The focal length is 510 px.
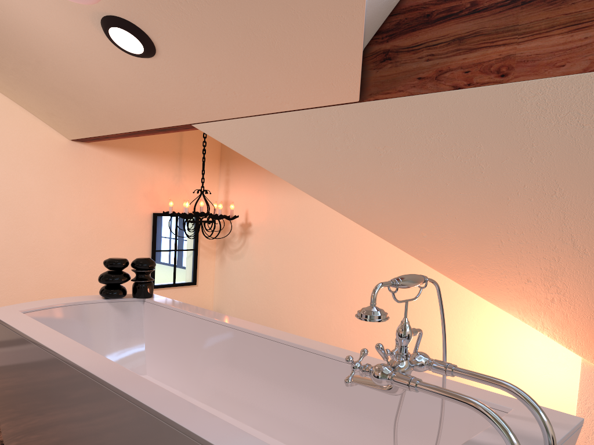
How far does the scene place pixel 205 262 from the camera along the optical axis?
4.65 meters

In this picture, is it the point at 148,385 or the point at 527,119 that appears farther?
the point at 527,119

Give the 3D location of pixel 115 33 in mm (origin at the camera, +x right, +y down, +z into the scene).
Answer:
(-743, -858, 2100)

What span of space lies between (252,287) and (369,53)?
9.15ft

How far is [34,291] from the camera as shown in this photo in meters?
3.62

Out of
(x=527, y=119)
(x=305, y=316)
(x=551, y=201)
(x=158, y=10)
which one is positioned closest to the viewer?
(x=527, y=119)

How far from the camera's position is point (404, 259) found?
3.33 m

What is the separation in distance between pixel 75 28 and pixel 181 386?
1657 mm

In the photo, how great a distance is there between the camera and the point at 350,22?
1.58 m

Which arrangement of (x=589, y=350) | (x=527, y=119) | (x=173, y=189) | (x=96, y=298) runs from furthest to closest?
(x=173, y=189) → (x=96, y=298) → (x=589, y=350) → (x=527, y=119)

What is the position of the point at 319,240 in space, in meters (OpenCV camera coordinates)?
(0.17, -0.02, 3.84)

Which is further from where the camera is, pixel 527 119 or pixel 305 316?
pixel 305 316

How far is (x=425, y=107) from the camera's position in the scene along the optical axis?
1.75 m

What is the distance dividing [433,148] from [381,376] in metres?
1.00

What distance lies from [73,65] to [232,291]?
2.45 meters

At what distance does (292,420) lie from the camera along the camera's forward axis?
1899 millimetres

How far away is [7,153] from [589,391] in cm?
360

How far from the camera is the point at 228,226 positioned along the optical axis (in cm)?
459

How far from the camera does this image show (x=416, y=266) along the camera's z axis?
327 cm

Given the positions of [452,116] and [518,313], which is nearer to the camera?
[452,116]

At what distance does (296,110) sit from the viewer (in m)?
2.14

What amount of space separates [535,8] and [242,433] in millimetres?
1411

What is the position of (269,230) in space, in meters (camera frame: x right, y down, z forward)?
(-0.23, -0.10, 4.22)
